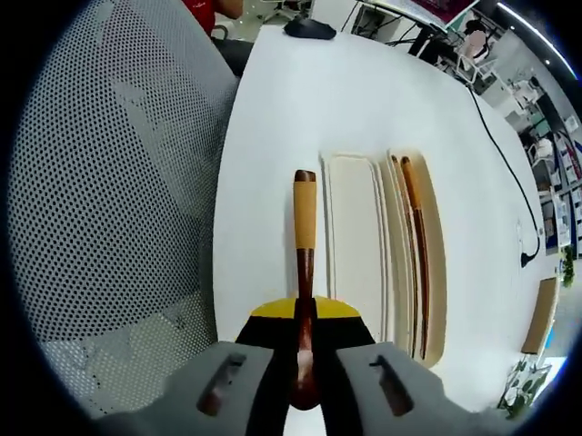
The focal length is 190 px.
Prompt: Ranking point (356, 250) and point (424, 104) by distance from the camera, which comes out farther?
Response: Point (424, 104), it's more distant.

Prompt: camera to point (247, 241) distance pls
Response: It's roughly 155 mm from the lens.

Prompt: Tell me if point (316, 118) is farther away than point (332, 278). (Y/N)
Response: Y

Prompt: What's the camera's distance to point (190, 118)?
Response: Its depth is about 148 mm.

